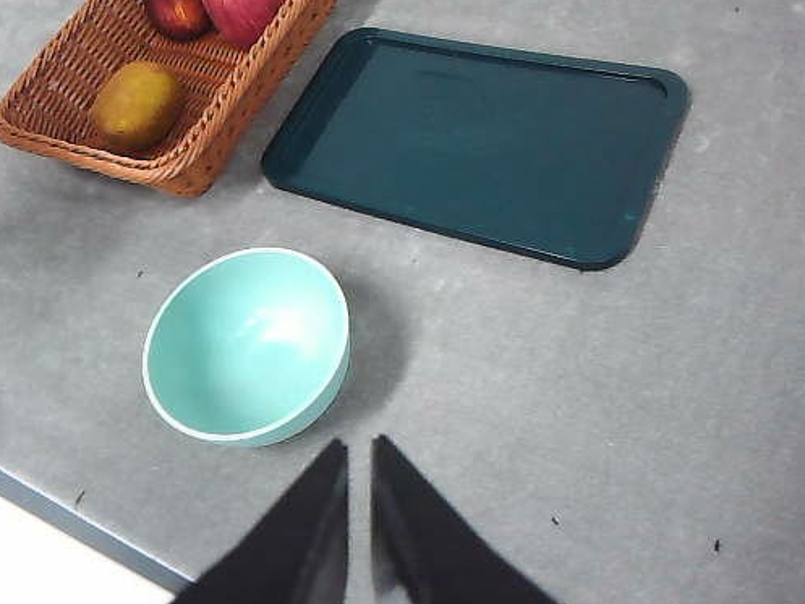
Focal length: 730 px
- Where along the depth axis is the bowl at pixel <248, 344>, counting from the camera? Use mm. Reply in plain English.
- Around 464 mm.
- I need the width of the golden fruit at pixel <140, 104>. Use mm. Reply in plain English.
- Probably around 73 mm.
- Give an estimate of the distance between the bowl at pixel <248, 344> and the plate at pixel <481, 143>. Use mm. Reply in plain English.
- Roughly 210 mm in a straight line.
